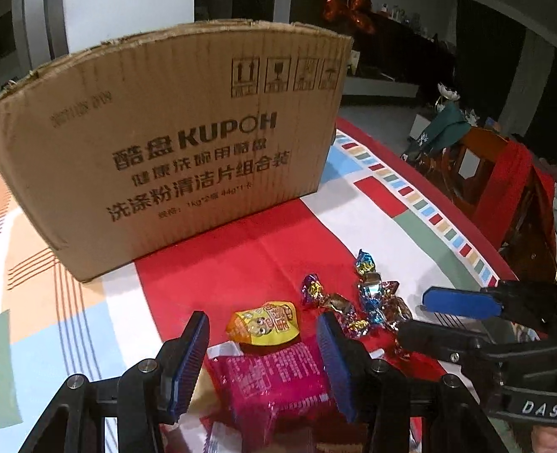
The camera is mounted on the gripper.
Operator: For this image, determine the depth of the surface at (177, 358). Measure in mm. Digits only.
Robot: 77
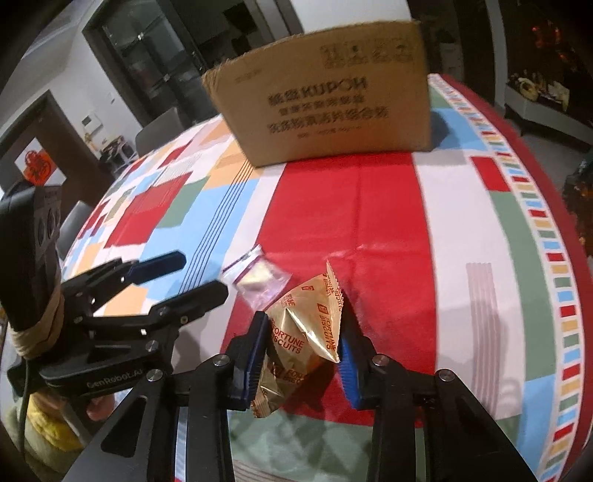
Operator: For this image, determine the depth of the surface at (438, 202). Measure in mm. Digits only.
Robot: 174
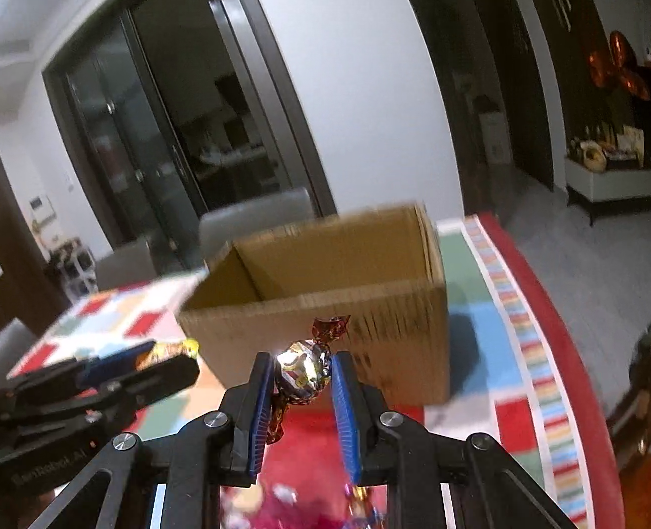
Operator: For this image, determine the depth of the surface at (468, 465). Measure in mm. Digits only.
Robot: 61
